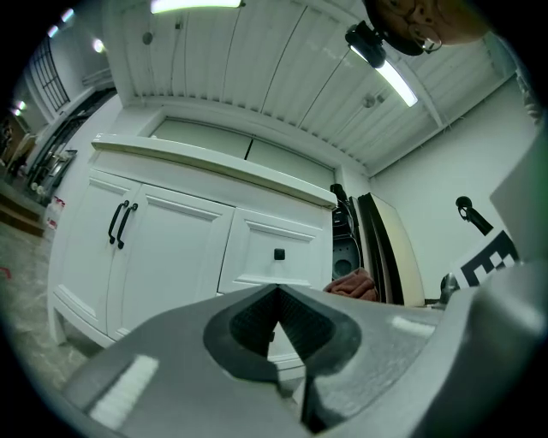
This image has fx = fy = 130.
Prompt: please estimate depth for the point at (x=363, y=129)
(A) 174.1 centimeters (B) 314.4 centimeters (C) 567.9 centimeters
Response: A

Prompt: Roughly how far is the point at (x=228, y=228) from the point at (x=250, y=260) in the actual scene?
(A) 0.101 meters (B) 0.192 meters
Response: A

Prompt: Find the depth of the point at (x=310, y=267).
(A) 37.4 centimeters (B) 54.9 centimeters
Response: A

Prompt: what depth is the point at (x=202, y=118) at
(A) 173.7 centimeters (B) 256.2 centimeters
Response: A

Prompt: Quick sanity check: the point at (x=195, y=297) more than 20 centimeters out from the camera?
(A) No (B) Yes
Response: B

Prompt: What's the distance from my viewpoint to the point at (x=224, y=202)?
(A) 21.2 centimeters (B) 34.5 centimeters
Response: B

